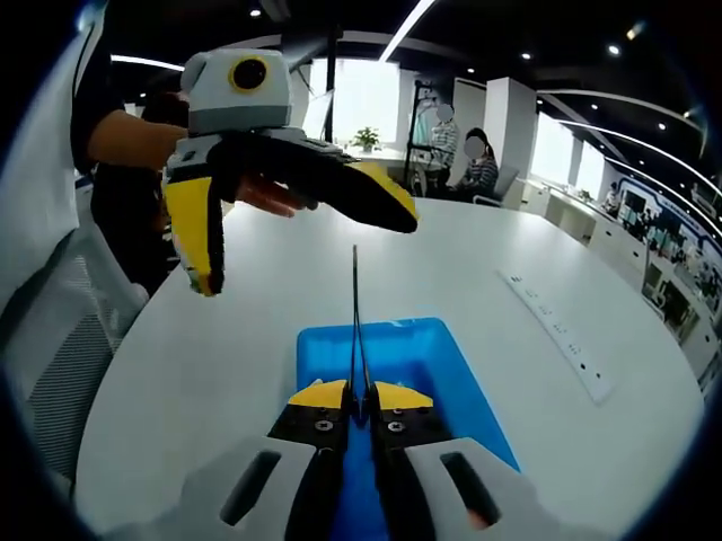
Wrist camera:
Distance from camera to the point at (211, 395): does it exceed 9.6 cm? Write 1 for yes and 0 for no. 1
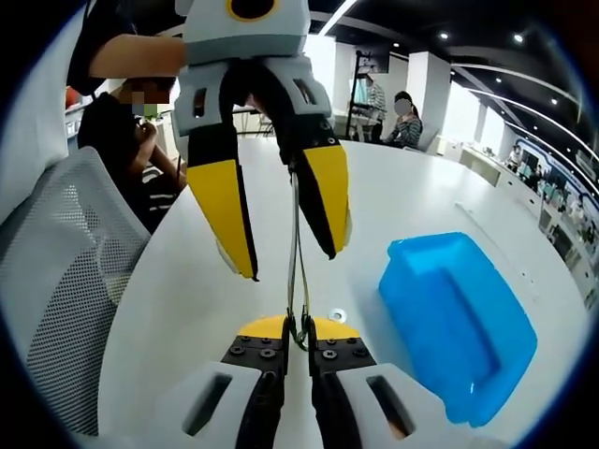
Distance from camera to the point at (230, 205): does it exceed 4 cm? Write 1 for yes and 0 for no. 1
